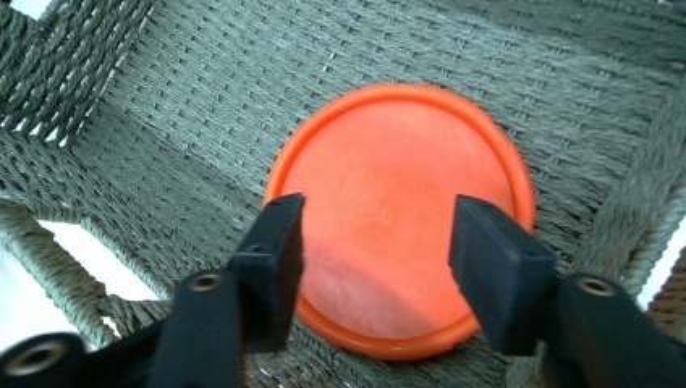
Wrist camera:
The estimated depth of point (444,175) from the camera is 19 centimetres.
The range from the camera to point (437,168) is 19 centimetres.
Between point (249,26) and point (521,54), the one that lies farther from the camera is point (249,26).
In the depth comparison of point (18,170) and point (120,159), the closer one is point (18,170).
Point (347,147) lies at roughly 21 centimetres from the camera.
